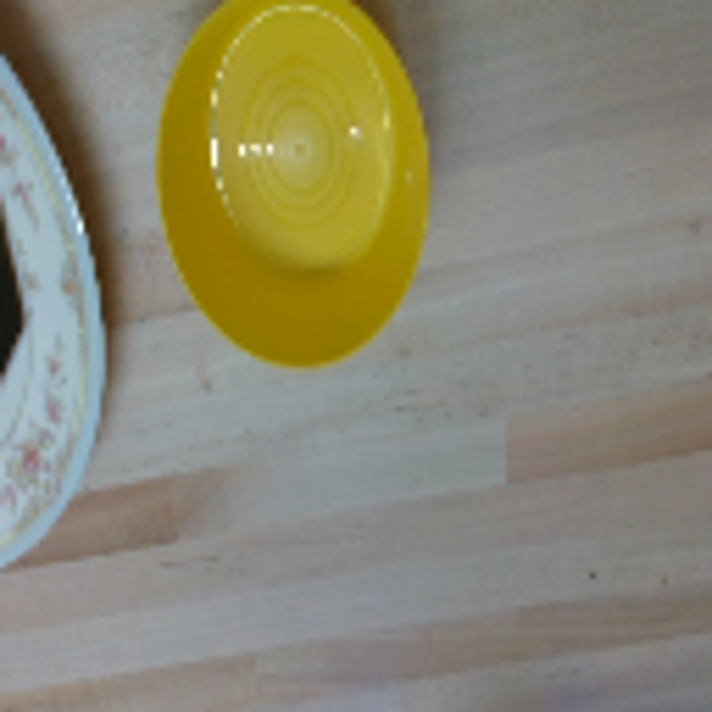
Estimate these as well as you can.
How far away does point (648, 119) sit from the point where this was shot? 320 millimetres
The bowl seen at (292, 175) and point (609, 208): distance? 154 millimetres
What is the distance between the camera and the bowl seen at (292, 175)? 321 millimetres
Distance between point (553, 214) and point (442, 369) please 82 millimetres
